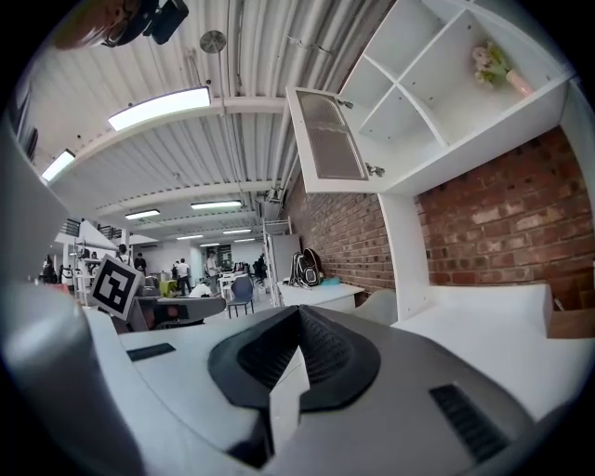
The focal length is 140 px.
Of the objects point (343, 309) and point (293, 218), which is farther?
point (293, 218)

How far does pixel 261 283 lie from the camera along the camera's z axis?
4.27 meters

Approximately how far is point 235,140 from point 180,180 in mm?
1678

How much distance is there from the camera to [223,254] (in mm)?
4202

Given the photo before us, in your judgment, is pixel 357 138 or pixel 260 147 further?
pixel 260 147

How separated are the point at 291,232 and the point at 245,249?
2.04 m

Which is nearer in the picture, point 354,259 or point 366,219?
point 366,219

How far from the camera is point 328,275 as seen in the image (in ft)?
5.53

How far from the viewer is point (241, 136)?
174.6 cm

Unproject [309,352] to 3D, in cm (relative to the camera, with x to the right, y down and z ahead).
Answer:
(0.8, 8.4, 8.6)

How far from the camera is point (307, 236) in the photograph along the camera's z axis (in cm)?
234.0

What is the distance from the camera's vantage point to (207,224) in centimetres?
414.3

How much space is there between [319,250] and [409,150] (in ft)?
5.03

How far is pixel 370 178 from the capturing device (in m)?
0.48

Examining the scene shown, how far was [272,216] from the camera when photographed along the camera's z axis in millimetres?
4241

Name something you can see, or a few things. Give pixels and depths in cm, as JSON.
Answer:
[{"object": "door", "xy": [327, 140], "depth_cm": 47.7}]

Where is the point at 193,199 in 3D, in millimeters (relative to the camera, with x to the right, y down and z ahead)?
(-2733, -1015, 3137)

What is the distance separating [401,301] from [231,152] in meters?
2.73
